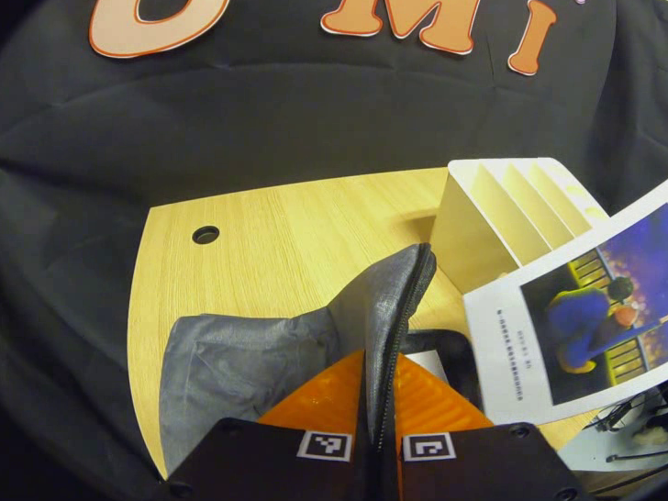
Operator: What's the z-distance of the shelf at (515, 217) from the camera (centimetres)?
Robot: 39.3
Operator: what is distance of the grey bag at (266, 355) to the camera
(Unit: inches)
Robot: 13.2
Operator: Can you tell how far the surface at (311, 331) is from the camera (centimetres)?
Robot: 36.5
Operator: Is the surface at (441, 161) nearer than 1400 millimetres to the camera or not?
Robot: Yes
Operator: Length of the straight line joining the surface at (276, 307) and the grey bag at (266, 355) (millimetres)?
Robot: 114
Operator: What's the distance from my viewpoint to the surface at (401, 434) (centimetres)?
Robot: 7.3
